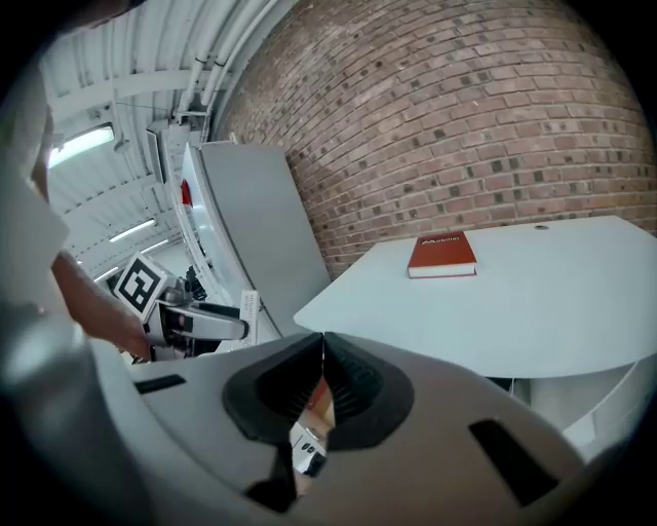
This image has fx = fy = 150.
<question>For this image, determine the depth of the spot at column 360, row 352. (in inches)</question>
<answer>The depth is 3.0 in.</answer>
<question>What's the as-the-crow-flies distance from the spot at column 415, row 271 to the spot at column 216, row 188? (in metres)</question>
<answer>Around 0.825 m, point to point.</answer>
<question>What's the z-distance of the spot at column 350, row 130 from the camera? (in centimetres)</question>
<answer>Close to 63.1 cm.</answer>
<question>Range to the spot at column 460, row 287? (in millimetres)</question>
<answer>The depth is 275 mm.</answer>
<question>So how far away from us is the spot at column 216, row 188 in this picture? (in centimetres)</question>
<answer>About 57.1 cm.</answer>
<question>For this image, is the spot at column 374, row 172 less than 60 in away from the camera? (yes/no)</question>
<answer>Yes</answer>
